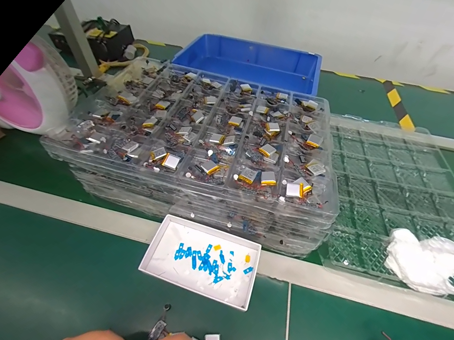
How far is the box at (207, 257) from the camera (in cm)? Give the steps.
Edges: (151, 241), (255, 279)
Actual size: about 18.4 cm
Size in the image = sqrt((255 - 151)^2 + (279 - 241)^2) = 111 px
Focal length: about 210 px
Distance from the camera = focal length * actual size / size in the image = 210 * 18.4 / 111 = 34.8 cm
